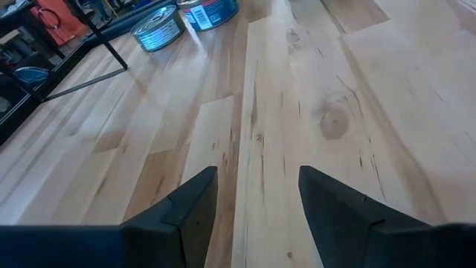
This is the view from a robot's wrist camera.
Prompt: If the end effector should aim straight at the blue-walled tin at <207, 13>, what in-plane move is needed, in cm? No need to be exact.
Response: left by 6 centimeters, up by 10 centimeters

Prompt: If the end effector should aim straight at the silver-lidded tin at <159, 28>, what in-plane move is needed, in cm? No need to be exact.
Response: left by 13 centimeters, up by 8 centimeters

Prompt: Is the gripper going to be short of the blue-walled tin at <207, 13> even after moving 70 centimeters in the direction it points? Reply YES or NO.
Response: NO

